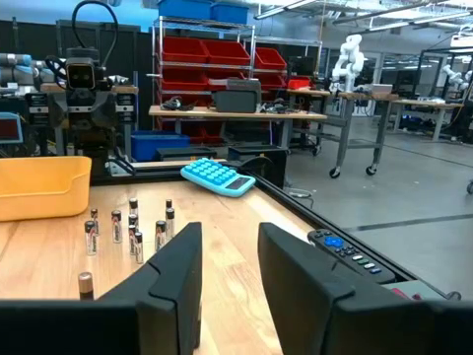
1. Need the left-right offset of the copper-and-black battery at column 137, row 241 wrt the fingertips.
Looks like 9.3 cm left.
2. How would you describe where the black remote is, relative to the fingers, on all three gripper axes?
The move is 18.1 cm right, 19.3 cm down and 29.8 cm forward.
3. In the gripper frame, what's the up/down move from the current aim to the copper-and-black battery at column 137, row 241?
Shift 16.7 cm down to line up.
